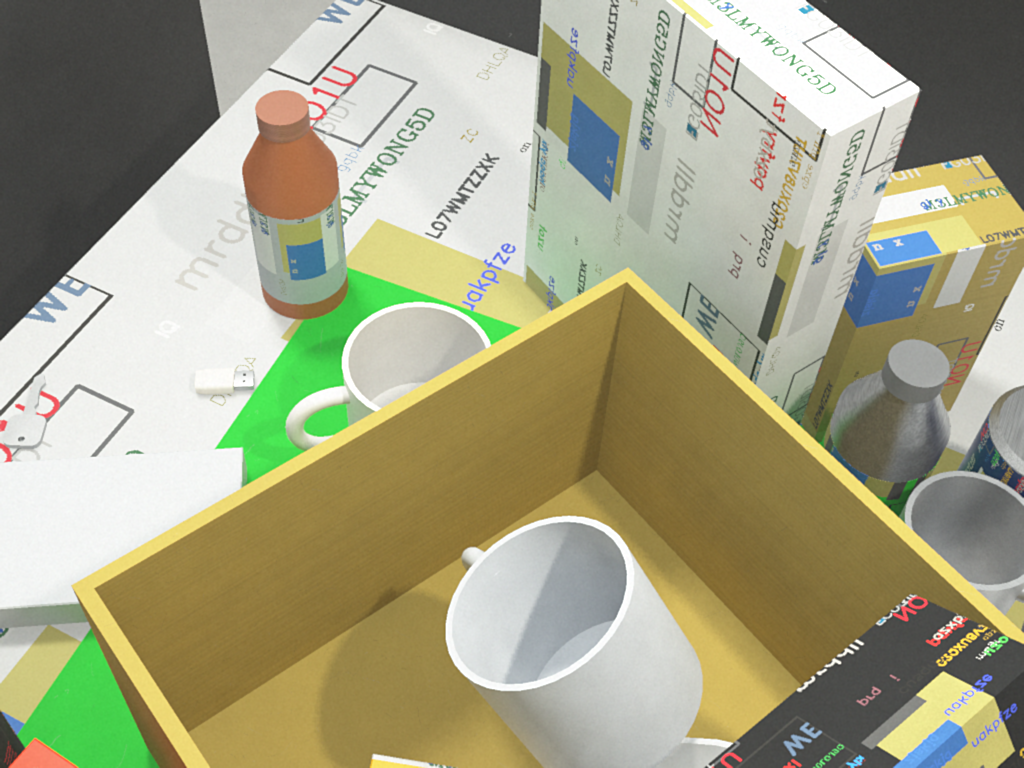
[request] what is distance of the mug at (557, 621) to the camera
Report lengths in millimeters.
[reply] From where the picture was taken, the mug at (557, 621) is about 644 millimeters away.
[request] what is distance of the bottle at (295, 210) to the camera
Report lengths in millimeters.
[reply] From where the picture was taken, the bottle at (295, 210) is about 771 millimeters away.
[request] what is distance of the spot at pixel (482, 417) to the camera
Report lengths in millimeters.
[reply] From where the picture was taken, the spot at pixel (482, 417) is about 649 millimeters away.
[request] what is distance of the box at (713, 168) to the camera
Report lengths in millimeters.
[reply] From where the picture was taken, the box at (713, 168) is about 638 millimeters away.
[request] what is distance of the USB stick at (223, 381) to the camera
Report lengths in millimeters.
[reply] From where the picture was taken, the USB stick at (223, 381) is about 806 millimeters away.
[request] what is distance of the spot at pixel (372, 519) to the camera
Report lengths in millimeters.
[reply] From where the picture was taken, the spot at pixel (372, 519) is about 647 millimeters away.
[request] Which of the two, the spot at pixel (816, 127) or the spot at pixel (393, 275), is further from the camera?
[reply] In terms of distance to the camera, between the spot at pixel (816, 127) and the spot at pixel (393, 275) the larger belongs to the spot at pixel (393, 275).
[request] Please compute the straight-line distance between the mug at (557, 621) and the box at (713, 168). Report lengths in millimeters.
[reply] The distance separating the mug at (557, 621) and the box at (713, 168) is roughly 233 millimeters.
